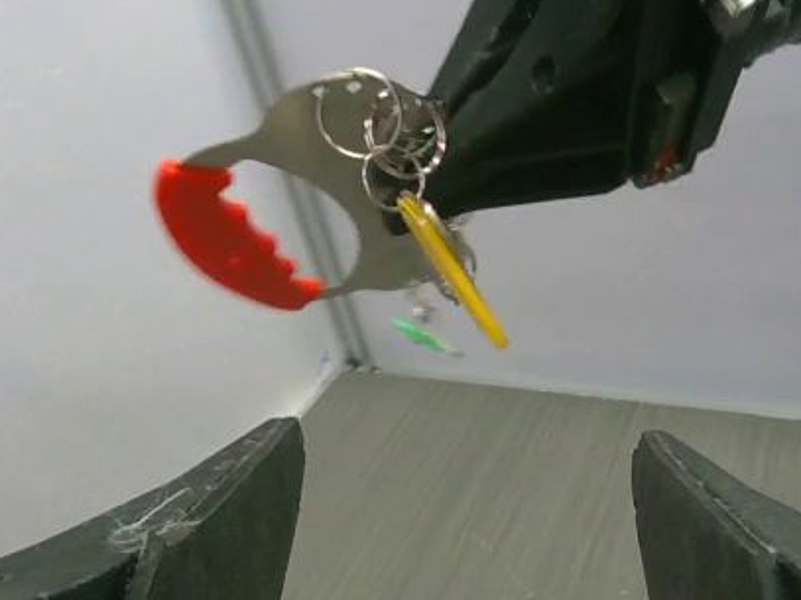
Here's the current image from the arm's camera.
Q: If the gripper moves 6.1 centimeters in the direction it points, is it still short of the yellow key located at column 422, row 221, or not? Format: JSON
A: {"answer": true}
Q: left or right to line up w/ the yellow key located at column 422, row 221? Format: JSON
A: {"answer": "left"}
